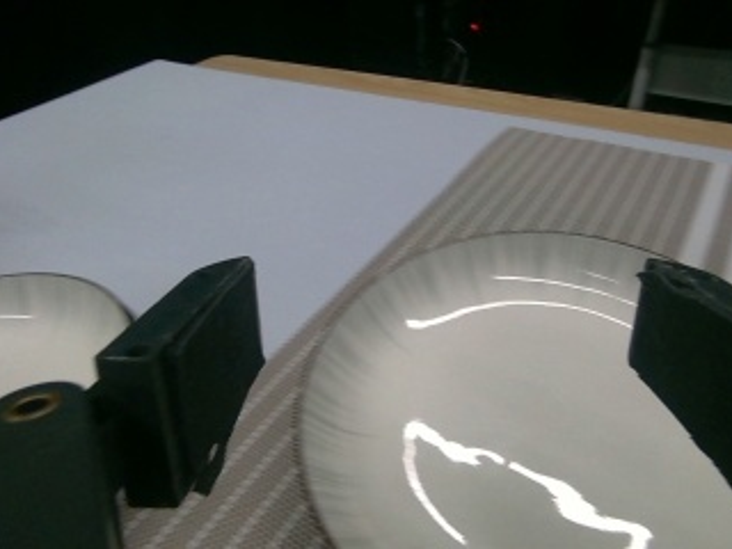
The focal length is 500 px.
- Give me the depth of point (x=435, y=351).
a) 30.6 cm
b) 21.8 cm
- b)
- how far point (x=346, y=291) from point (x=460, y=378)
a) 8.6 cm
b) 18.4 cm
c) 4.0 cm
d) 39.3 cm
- a)
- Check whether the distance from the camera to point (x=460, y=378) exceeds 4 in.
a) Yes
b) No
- a)
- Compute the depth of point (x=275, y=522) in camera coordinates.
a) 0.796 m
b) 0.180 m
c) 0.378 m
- b)
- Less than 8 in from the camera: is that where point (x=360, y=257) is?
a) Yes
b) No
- b)
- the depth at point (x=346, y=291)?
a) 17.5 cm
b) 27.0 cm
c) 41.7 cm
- b)
